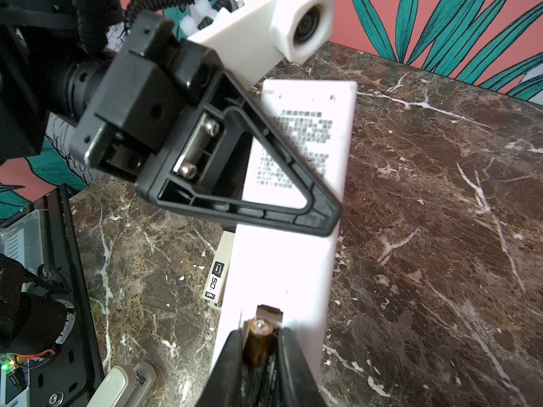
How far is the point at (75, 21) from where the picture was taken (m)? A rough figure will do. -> 0.11
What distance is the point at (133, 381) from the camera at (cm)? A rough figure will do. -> 23
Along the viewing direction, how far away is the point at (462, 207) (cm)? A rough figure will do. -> 31
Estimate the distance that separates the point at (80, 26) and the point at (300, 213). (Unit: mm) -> 141
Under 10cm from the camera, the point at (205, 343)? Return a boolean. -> false
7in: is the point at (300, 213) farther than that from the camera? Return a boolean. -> false
